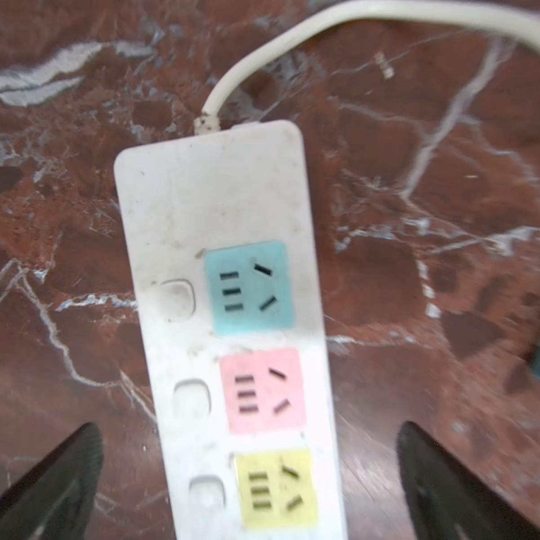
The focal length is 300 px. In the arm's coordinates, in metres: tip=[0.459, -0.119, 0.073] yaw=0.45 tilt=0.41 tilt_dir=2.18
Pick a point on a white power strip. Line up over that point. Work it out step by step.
White power strip: pixel (221, 196)
Where the gripper would land: (253, 390)
Offset right in the picture ~ -0.012 m
Offset up in the picture ~ 0.077 m
Picture right, in the arm's axes = (cos(yaw), sin(yaw)) = (cos(0.45), sin(0.45)) = (0.900, 0.435)
Picture up, in the arm's axes = (-sin(yaw), cos(yaw)) = (-0.435, 0.900)
Move = offset right * picture right + offset up * picture up = -0.012 * (0.900, 0.435) + 0.077 * (-0.435, 0.900) = (-0.044, 0.064) m
Goal = tip + move = (0.459, -0.119) + (-0.044, 0.064) = (0.415, -0.055) m
Length of the move = sqrt((-0.044)**2 + 0.064**2) = 0.078 m
Lined up already (within 0.02 m)? 0.078 >= 0.02, so no
